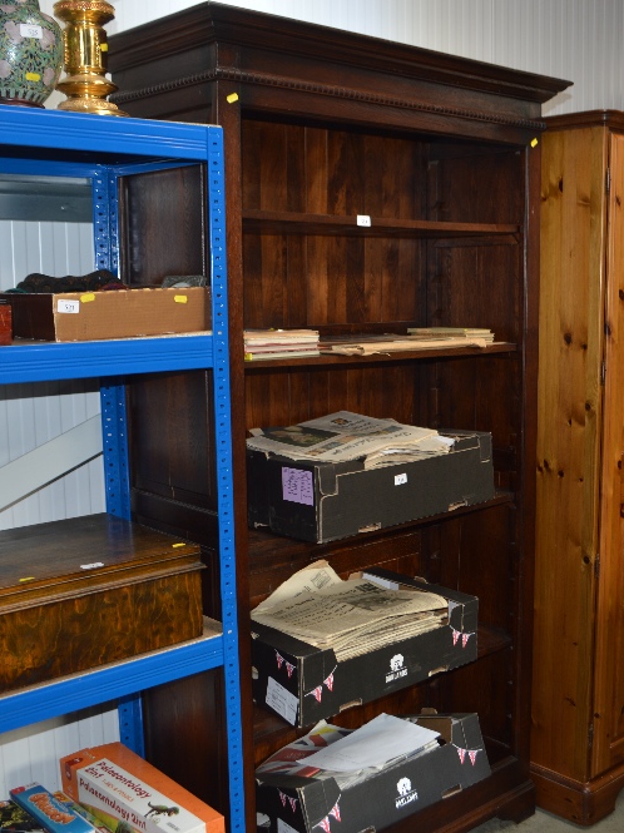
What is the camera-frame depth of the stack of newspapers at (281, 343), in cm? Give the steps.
Edge pixels: (244, 345), (319, 342)
True size across the line of sight ≈ 16.4 cm
Size in the image = sqrt((319 - 244)^2 + (345 - 342)^2) = 75 px
Focal length ≈ 940 px
Distance from the camera = focal length * true size / size in the image = 940 * 16.4 / 75 = 205.5 cm
